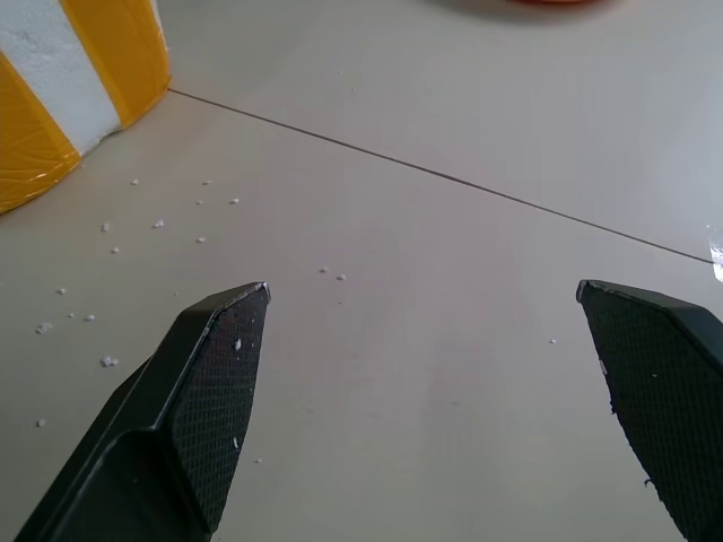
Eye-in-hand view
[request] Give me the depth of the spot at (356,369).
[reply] It's roughly 17.3 cm from the lens.
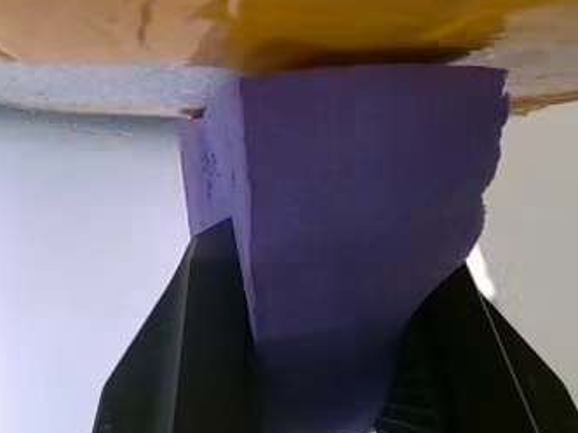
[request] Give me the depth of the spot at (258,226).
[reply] It's roughly 6.1 cm from the lens.
